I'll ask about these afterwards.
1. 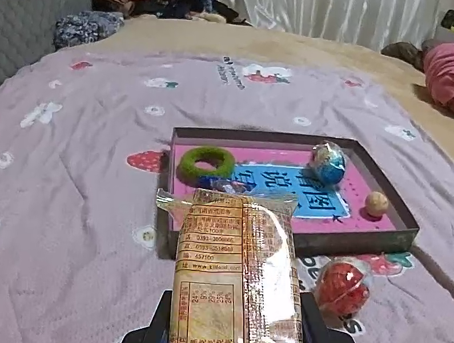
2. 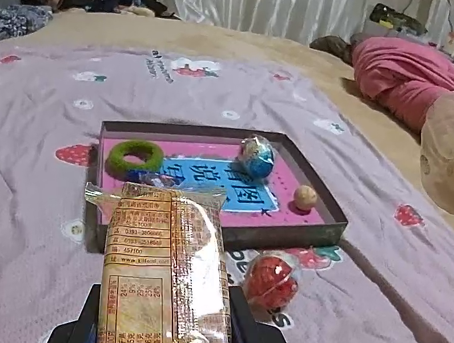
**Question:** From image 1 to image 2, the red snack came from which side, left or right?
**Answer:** right

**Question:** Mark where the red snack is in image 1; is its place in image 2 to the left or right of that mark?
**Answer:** left

